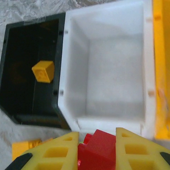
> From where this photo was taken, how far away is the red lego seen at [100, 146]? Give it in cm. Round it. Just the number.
8
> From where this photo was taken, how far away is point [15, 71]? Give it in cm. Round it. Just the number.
25
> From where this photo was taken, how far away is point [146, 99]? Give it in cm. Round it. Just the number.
15
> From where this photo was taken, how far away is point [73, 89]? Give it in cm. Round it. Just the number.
20
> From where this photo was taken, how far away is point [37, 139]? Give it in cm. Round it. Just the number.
27
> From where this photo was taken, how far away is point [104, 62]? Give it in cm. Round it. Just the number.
25
